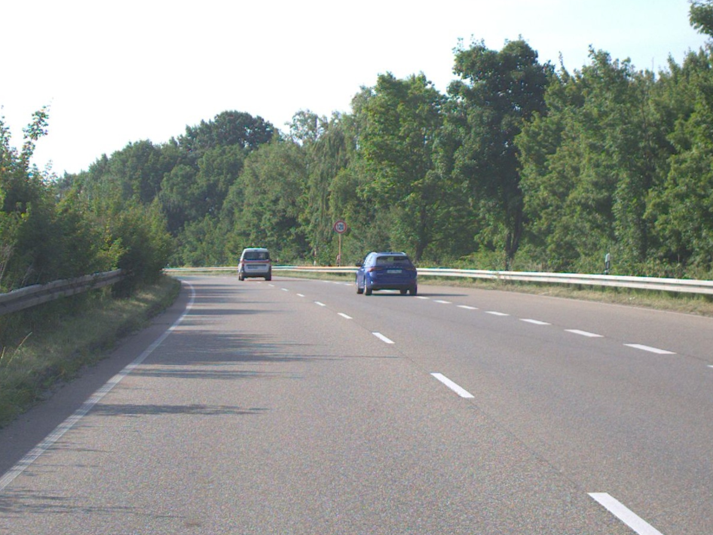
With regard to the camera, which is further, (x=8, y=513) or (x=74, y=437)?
(x=74, y=437)

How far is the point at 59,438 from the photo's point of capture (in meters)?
16.6

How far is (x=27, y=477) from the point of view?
13.7 m

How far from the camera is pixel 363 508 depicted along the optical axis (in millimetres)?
12128

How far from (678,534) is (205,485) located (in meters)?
3.48

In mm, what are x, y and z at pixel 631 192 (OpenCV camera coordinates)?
(9032, -2461, 67433)

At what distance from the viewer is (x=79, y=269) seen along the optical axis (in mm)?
31257

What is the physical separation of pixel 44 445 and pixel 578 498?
507 cm

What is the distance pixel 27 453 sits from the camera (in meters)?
15.3

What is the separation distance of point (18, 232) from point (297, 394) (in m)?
5.24

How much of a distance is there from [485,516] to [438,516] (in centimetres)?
26

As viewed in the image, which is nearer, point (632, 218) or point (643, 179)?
point (643, 179)

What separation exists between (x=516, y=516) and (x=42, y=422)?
23.7 feet

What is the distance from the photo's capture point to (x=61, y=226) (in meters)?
29.1

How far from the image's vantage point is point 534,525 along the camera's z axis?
450 inches

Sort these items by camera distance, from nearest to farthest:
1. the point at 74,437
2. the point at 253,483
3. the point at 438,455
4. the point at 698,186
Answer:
the point at 253,483, the point at 438,455, the point at 74,437, the point at 698,186

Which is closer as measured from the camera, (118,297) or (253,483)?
(253,483)

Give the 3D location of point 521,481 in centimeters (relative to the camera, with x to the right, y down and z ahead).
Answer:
(108, 139, 1347)

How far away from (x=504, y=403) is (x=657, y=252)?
44611 mm

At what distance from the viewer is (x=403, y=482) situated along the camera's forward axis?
529 inches

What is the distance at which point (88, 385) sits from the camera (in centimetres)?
2279

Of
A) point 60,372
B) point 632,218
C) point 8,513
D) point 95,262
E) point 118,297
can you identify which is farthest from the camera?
point 632,218

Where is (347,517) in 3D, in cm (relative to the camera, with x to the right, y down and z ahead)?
(-5, 143, 1178)
